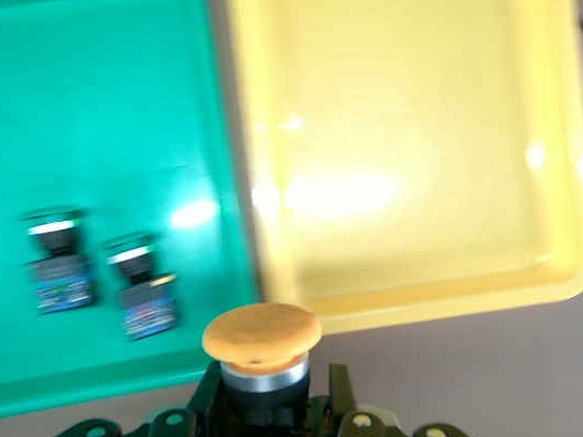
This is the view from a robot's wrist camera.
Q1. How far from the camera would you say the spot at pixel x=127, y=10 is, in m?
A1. around 0.352 m

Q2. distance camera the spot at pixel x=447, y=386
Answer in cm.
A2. around 34.5 cm

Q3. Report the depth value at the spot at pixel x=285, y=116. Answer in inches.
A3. around 13.8 in

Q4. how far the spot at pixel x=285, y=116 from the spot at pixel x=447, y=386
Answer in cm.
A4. around 26.4 cm

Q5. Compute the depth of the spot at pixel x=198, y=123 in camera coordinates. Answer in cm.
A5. around 34.9 cm

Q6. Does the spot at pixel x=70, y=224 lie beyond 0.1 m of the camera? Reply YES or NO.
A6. YES

